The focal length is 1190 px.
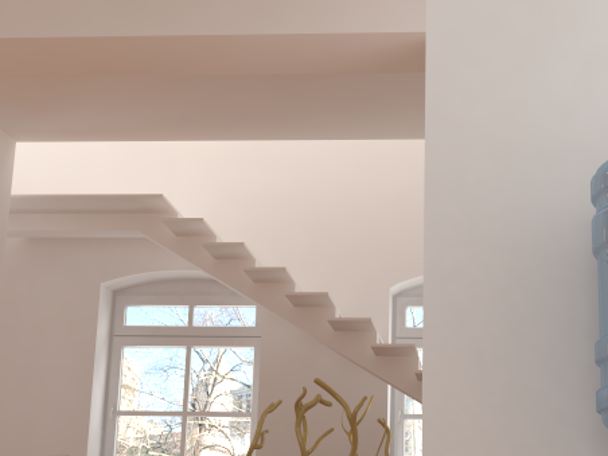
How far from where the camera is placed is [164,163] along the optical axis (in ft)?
32.0

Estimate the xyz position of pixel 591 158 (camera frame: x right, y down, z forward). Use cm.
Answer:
(66, -16, 271)

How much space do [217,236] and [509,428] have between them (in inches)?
251

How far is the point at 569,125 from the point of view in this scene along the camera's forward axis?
273cm

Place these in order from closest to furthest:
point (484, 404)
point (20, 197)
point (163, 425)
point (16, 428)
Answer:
point (484, 404) < point (20, 197) < point (16, 428) < point (163, 425)

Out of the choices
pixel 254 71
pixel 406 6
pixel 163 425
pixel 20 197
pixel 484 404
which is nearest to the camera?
pixel 484 404

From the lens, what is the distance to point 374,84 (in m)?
7.23

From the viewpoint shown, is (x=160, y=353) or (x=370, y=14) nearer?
(x=370, y=14)

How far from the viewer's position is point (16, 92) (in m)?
7.63

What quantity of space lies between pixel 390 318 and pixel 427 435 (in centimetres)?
674

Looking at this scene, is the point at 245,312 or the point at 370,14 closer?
the point at 370,14

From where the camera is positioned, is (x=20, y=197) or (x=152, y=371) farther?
(x=152, y=371)

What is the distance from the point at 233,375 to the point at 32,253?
2.54 m

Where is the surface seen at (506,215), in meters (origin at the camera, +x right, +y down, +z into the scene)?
(0.46, -0.03, 2.70)

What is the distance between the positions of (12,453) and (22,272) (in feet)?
4.68

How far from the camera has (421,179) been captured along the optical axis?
9.41m

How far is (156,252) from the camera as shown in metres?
9.56

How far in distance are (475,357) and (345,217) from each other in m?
6.80

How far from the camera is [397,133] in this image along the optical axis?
8.11 m

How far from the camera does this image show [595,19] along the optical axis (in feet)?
9.15

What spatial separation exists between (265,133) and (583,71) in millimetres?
5551

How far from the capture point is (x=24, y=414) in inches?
369

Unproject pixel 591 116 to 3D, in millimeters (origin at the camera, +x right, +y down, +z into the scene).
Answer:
(667, -259, 2732)
